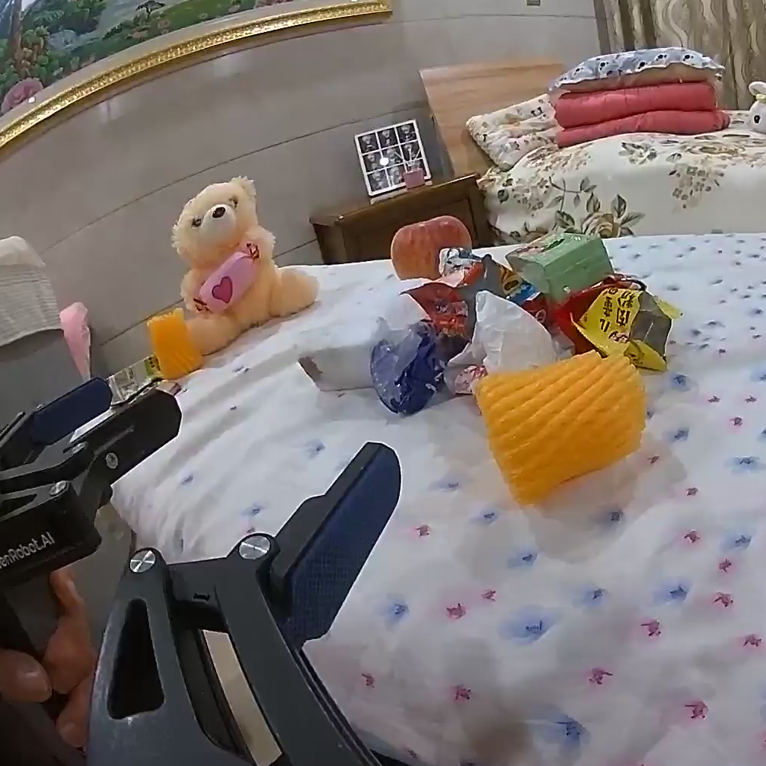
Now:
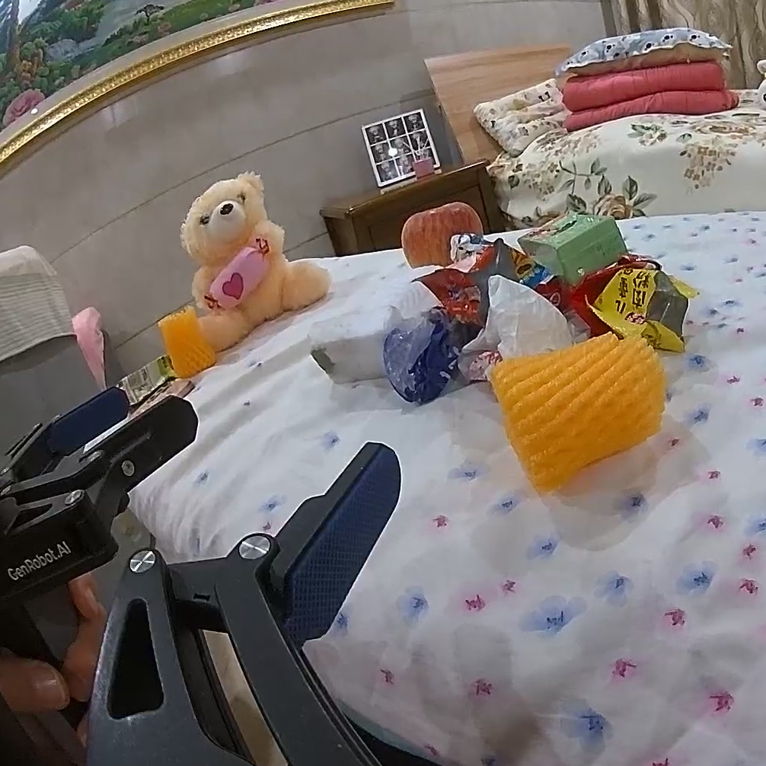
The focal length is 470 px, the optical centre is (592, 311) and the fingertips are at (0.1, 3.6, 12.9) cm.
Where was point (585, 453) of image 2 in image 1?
[565, 468]
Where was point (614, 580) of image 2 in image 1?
[591, 591]
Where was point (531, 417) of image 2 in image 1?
[514, 432]
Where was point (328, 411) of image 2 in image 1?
[313, 419]
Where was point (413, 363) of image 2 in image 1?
[400, 375]
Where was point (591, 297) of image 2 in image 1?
[576, 315]
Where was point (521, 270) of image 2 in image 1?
[508, 286]
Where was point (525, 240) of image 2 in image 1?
[513, 257]
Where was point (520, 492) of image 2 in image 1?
[501, 504]
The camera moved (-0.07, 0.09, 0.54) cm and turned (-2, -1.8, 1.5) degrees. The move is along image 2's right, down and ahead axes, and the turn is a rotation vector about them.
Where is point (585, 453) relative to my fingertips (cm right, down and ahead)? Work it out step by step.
Same point in image 1: (565, 468)
Lens distortion: small
Without the rotation = (565, 468) rotated by (2, 1.8, -1.5) degrees = (584, 450)
Disparity in y = 450 - 453 = -3 px, too small to triangulate
Estimated depth ≈ 19.4 cm
Right of the camera = (x - centre x) · depth / focal length = (585 - 592) · 19.4 / 470 = -0.3 cm
Down from the camera = (y - centre y) · depth / focal length = (453 - 311) · 19.4 / 470 = 5.9 cm
Offset = (right, down, depth) - fingertips = (-0.3, 5.9, 19.4) - (0.1, 3.6, 12.9) = (-0.4, 2.3, 6.5) cm
If I closed now, would that point be between the fingertips? no
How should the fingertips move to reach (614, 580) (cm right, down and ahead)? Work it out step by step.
Same point in image 1: (591, 591)
Lens distortion: too large to triangulate
Estimated depth ≈ 15.5 cm
Right of the camera ≈ 0.8 cm
Down from the camera ≈ 10.0 cm
Offset = (right, down, depth) - fingertips = (0.8, 10.0, 15.5) - (0.1, 3.6, 12.9) = (0.7, 6.4, 2.6) cm
If I closed now, would that point be between the fingertips? no
